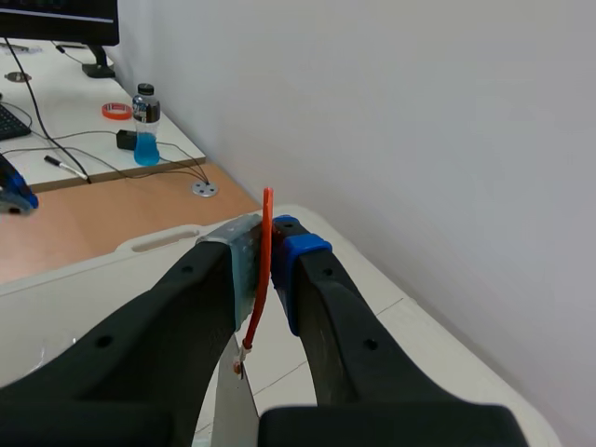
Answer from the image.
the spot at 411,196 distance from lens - 67 cm
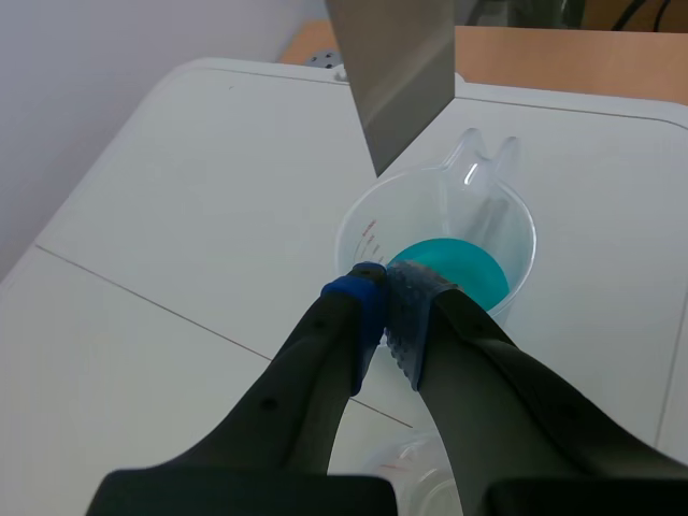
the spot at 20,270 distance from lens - 42 cm
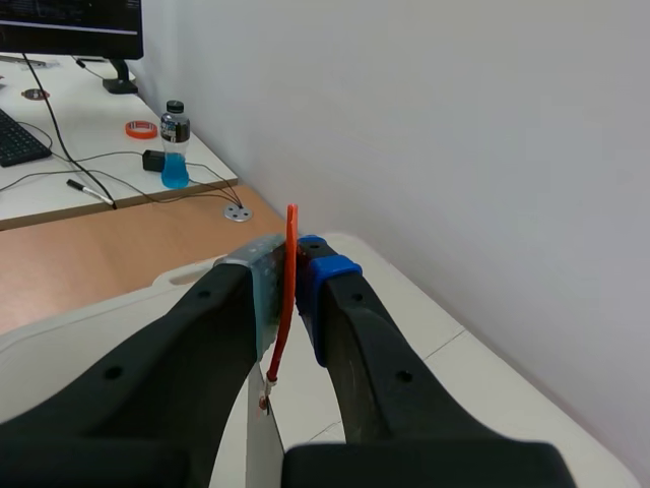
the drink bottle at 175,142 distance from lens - 98 cm
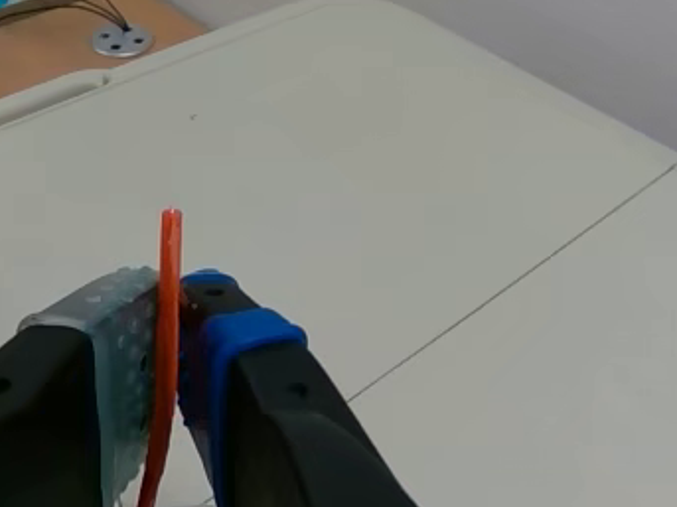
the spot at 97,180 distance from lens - 40 cm
